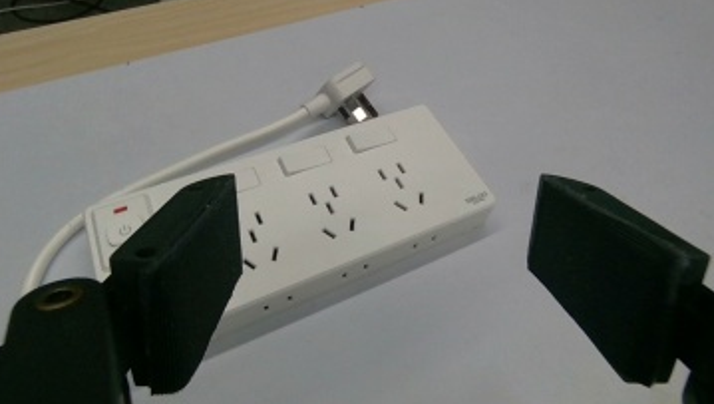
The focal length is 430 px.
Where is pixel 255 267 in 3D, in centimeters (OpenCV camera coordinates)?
(-5.0, 3.3, 21.6)

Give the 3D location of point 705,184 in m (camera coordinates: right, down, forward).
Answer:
(0.244, -0.013, 0.300)

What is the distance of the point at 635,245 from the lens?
3.01 inches

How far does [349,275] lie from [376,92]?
0.502ft

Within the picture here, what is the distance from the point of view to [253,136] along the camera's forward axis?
0.26m

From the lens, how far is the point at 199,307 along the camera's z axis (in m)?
0.08

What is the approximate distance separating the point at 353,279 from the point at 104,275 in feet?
0.40

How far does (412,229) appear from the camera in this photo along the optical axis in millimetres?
234

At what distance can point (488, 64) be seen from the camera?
350mm

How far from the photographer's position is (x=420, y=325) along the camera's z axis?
0.757ft

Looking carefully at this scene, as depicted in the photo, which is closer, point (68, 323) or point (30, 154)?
point (68, 323)

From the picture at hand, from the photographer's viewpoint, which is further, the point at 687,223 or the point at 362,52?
the point at 362,52

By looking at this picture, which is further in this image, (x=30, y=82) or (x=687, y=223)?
(x=30, y=82)

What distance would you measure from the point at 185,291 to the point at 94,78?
0.30 metres

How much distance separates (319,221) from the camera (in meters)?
0.23

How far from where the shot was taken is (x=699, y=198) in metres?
0.29

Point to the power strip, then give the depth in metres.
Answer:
(335, 219), 0.234 metres

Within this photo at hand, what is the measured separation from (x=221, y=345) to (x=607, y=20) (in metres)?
0.42
